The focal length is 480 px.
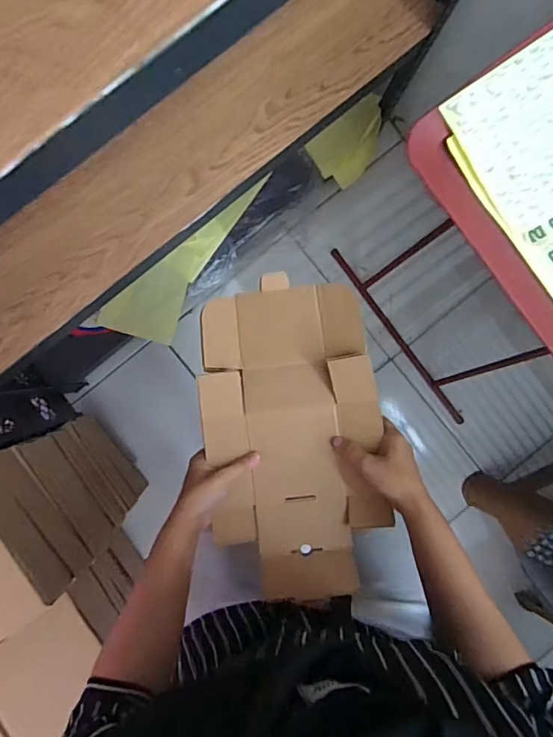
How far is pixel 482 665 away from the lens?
0.401 metres

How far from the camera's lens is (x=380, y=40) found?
0.719 meters

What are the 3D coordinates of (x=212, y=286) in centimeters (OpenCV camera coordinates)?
(-14.7, -18.5, 108.2)

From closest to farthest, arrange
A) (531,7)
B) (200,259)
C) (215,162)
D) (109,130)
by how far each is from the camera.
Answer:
(109,130), (215,162), (531,7), (200,259)

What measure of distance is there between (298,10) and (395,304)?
2.263 ft

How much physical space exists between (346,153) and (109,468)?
33.75 inches

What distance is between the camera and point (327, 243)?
1.211 m

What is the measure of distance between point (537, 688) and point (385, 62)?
2.531 ft

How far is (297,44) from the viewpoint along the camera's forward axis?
724mm

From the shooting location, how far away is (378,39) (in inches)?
28.34

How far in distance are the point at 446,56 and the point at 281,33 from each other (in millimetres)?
329

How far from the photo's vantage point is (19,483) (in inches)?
26.39

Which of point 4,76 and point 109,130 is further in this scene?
point 109,130

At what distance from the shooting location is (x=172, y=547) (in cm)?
49.3

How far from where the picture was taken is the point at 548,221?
54.9cm

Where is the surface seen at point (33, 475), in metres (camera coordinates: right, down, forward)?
(-0.367, 0.161, 0.718)

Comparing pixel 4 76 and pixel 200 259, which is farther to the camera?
pixel 200 259

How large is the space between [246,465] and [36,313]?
38.8cm

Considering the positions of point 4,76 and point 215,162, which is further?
point 215,162

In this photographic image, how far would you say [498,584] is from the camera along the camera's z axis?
1.225m

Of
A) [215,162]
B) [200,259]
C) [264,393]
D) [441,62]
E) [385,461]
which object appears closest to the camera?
[385,461]

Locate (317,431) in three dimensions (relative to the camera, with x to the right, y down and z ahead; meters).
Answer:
(0.046, 0.074, 0.564)

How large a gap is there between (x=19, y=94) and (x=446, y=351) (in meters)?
1.111
